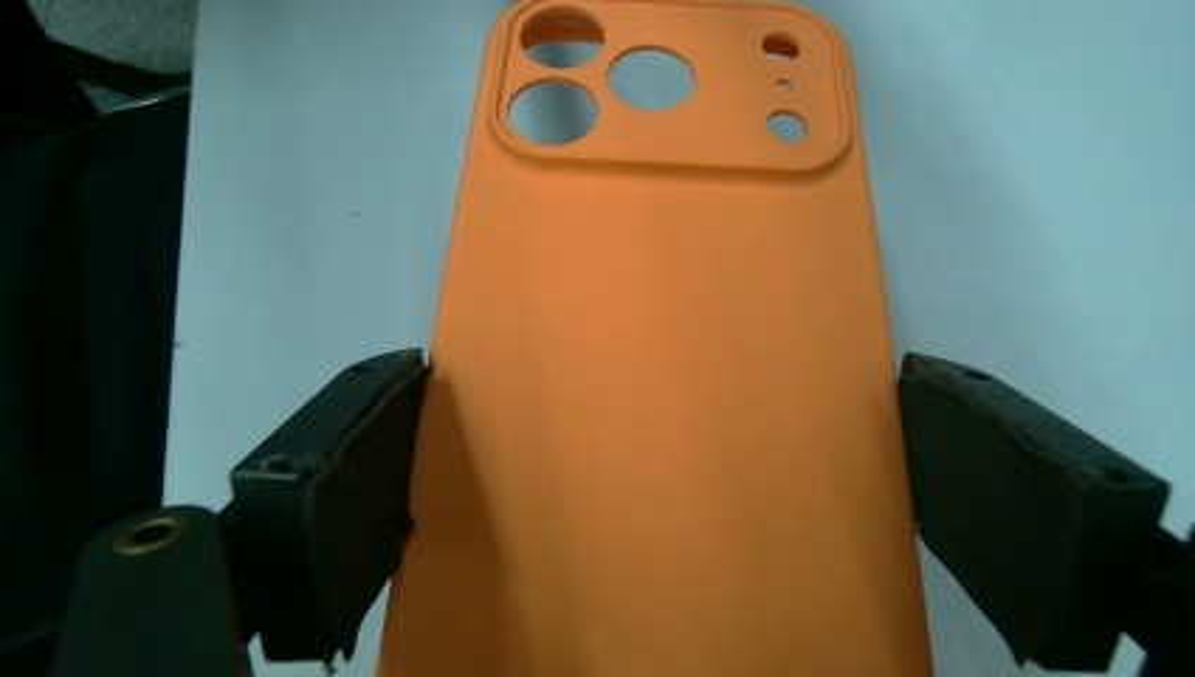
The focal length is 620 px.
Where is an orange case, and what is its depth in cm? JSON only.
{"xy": [660, 509], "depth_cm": 7.8}
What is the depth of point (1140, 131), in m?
0.20
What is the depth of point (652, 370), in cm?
8.5
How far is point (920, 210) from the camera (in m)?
0.19
